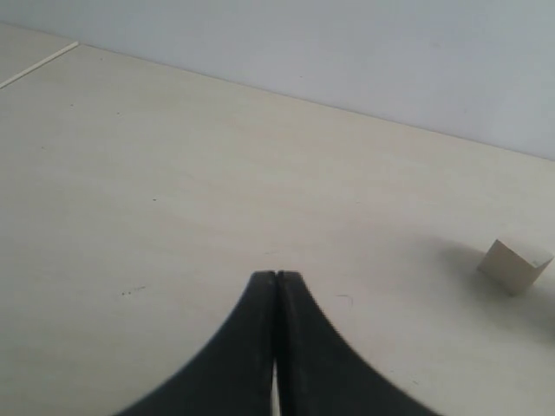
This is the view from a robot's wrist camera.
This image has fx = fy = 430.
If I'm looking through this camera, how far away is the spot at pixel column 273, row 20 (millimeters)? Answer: The spot at pixel column 273, row 20 sits about 613 mm away.
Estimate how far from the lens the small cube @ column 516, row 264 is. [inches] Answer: Looks like 15.5 in.
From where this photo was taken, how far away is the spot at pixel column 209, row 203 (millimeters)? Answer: Estimated at 428 mm.
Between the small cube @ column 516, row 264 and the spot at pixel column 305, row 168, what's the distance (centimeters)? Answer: I get 23.8 cm.
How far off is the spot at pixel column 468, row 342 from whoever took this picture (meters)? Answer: 0.347 m, roughly.
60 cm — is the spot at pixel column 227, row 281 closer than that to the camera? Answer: yes
